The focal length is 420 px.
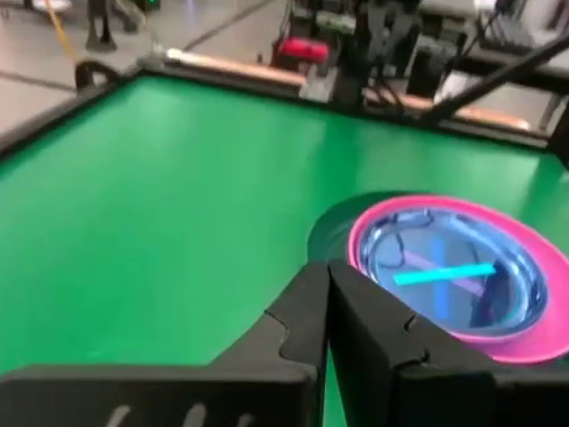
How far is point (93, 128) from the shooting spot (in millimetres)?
566

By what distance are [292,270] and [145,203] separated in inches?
6.96

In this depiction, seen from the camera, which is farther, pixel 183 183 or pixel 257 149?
pixel 257 149

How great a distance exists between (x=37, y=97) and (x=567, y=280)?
3.05 meters

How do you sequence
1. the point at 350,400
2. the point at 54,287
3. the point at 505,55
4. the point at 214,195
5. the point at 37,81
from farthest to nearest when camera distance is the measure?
the point at 37,81 > the point at 505,55 > the point at 214,195 > the point at 54,287 > the point at 350,400

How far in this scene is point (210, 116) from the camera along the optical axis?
0.65 meters

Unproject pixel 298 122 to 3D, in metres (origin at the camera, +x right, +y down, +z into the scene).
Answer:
(0.022, -0.146, 0.676)

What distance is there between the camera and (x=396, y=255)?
1.253ft

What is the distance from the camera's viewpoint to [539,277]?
35.8cm

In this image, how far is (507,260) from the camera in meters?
0.38

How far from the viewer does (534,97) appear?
1.20m

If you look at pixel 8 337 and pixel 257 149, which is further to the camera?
pixel 257 149

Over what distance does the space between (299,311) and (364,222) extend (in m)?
0.33

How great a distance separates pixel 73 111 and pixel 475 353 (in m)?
0.64

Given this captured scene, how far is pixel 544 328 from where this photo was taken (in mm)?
311

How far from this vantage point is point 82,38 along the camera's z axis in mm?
3654

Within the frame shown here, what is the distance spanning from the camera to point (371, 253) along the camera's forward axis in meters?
0.37

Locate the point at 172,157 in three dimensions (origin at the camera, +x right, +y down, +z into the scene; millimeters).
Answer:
(-141, -71, 533)

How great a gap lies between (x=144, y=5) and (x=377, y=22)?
4509 millimetres

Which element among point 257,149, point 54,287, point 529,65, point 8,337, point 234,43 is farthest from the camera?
point 234,43

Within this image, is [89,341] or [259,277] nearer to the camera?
[89,341]

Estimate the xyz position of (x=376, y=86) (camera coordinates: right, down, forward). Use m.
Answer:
(0.161, -0.222, 0.738)

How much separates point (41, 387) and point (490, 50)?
4.004ft
